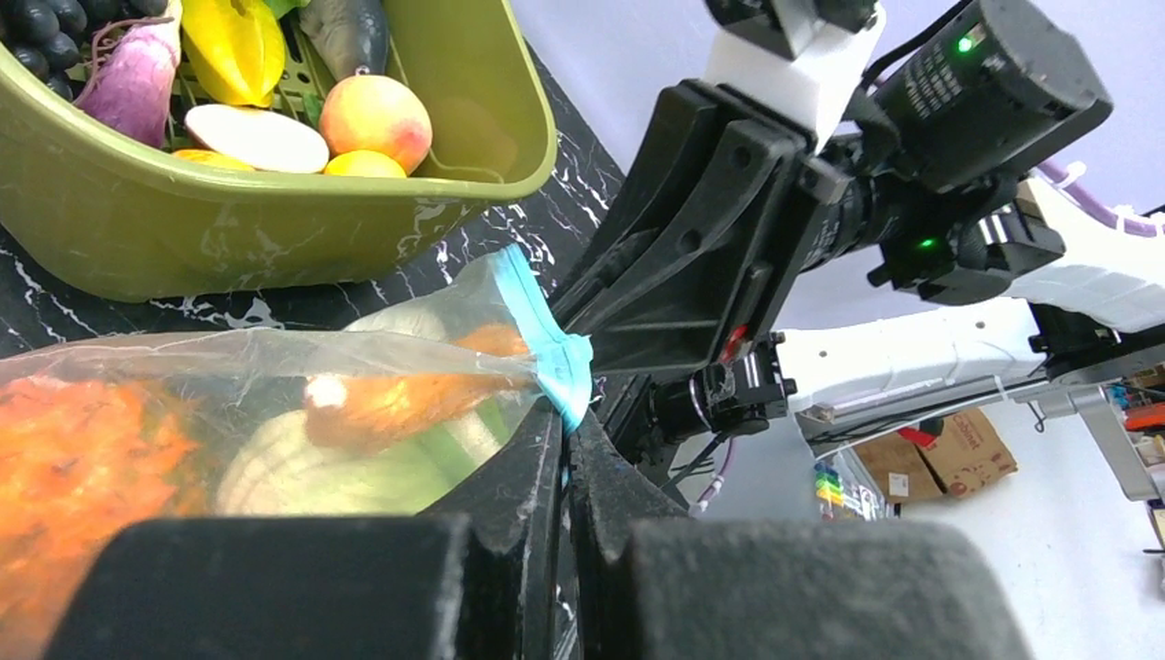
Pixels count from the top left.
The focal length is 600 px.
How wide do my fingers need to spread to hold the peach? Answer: It measures about 0.07 metres.
